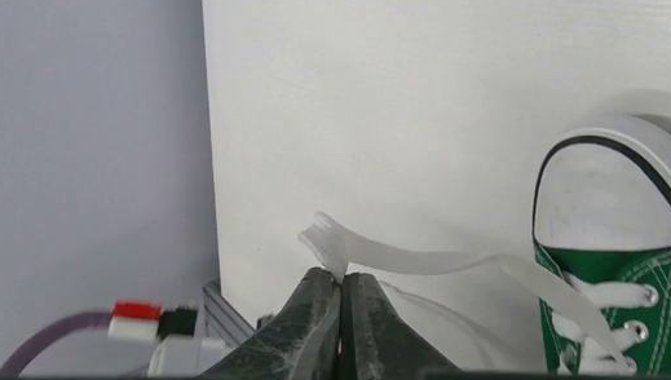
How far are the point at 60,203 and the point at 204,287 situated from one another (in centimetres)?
23.5

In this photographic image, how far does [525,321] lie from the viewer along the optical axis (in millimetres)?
331

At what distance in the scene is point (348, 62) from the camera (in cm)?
43.7

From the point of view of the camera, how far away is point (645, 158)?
8.76 inches

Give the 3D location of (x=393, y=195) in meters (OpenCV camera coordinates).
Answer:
(0.044, 0.005, 0.417)

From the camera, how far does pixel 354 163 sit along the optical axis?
454 millimetres

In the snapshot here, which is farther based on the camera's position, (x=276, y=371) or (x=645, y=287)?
(x=645, y=287)

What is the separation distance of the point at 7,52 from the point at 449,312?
0.54 metres

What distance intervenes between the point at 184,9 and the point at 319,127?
0.32m

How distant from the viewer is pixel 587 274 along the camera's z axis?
24.4 centimetres

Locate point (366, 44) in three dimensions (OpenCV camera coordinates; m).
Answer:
(0.023, -0.107, 0.415)

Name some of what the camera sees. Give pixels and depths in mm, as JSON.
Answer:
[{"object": "red-white connector", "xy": [137, 317], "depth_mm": 225}]

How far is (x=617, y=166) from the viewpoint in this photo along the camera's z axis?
0.747 feet

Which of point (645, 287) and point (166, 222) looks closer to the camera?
point (645, 287)

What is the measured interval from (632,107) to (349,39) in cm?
22.8

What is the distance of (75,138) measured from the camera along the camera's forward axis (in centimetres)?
66.5

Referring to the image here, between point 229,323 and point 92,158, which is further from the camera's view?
point 229,323

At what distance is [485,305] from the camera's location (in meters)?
0.36
